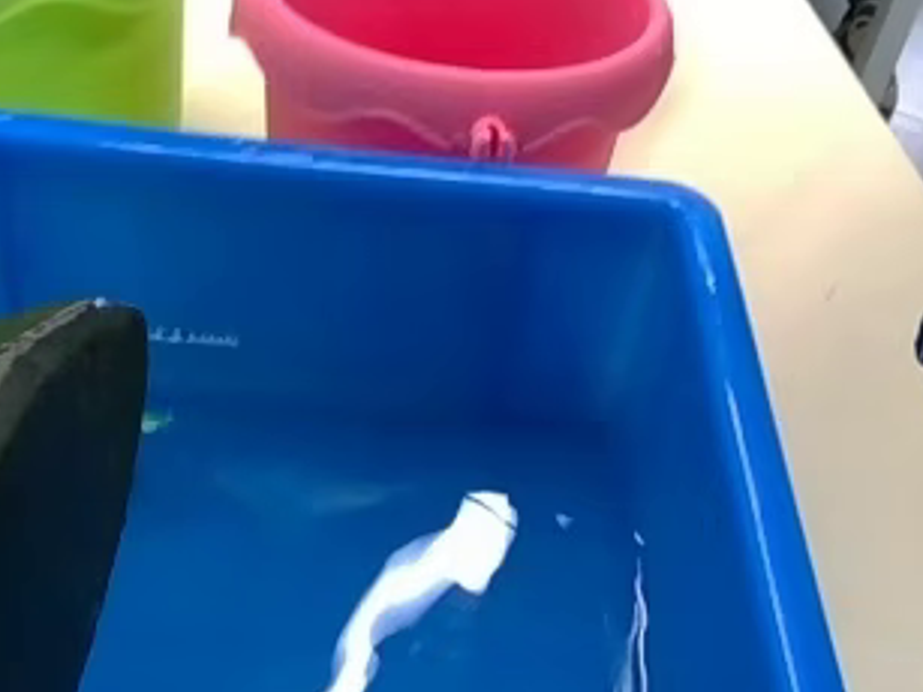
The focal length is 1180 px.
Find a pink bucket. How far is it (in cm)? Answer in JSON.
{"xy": [416, 22], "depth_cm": 34.2}
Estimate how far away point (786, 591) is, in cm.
16.9
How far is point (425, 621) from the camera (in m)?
0.227
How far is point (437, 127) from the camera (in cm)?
25.2
